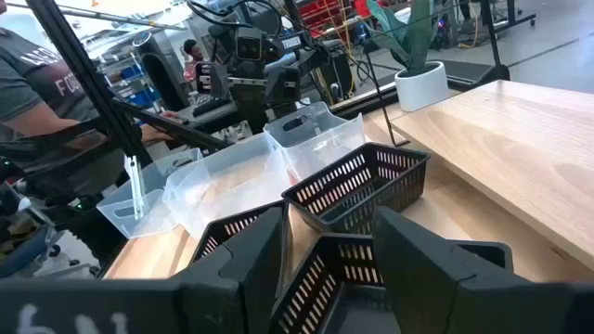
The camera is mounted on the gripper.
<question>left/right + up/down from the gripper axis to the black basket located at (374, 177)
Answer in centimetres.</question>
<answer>right: 9.9 cm; down: 11.2 cm</answer>
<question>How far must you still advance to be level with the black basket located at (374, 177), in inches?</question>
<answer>~12.3 in</answer>
